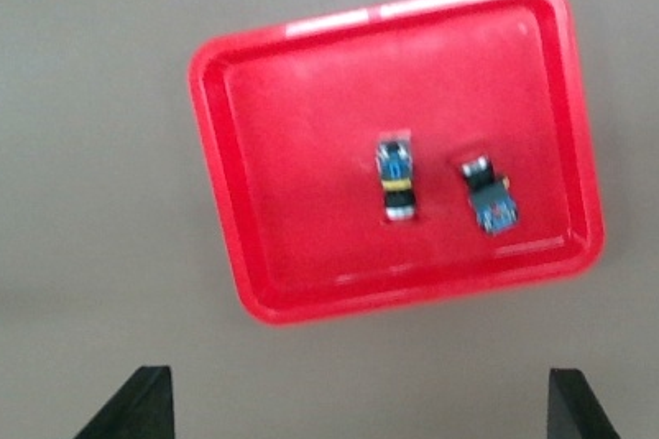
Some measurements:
1. Measured side to side, is the red tray near 469,68 larger than 100mm? Format: JSON
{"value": true}
2. What's the camera depth reading for the red tray near 469,68, in mm? Format: JSON
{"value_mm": 574}
